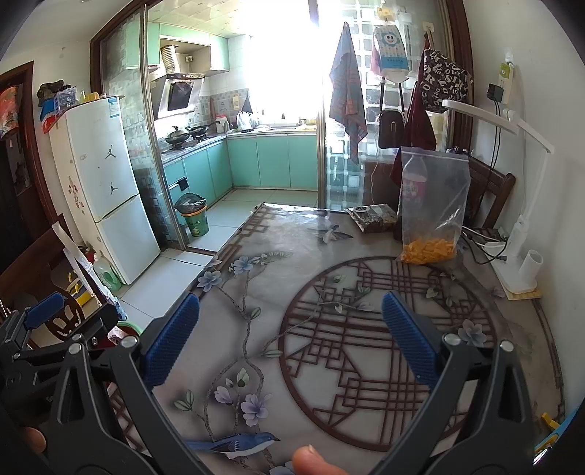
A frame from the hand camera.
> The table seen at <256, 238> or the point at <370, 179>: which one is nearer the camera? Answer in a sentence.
Of the table seen at <256, 238> and the point at <370, 179>, nearest the camera position is the table seen at <256, 238>.
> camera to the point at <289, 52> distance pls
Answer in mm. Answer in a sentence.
The point at <289, 52> appears at a camera distance of 2301 millimeters.
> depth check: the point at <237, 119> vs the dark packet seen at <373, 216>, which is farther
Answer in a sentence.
Between the point at <237, 119> and the dark packet seen at <373, 216>, the more distant from the lens is the point at <237, 119>.
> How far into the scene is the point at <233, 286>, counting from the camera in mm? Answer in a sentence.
The camera sees the point at <233, 286> at a depth of 465 millimeters.
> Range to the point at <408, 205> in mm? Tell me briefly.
The depth of the point at <408, 205> is 454 millimeters.
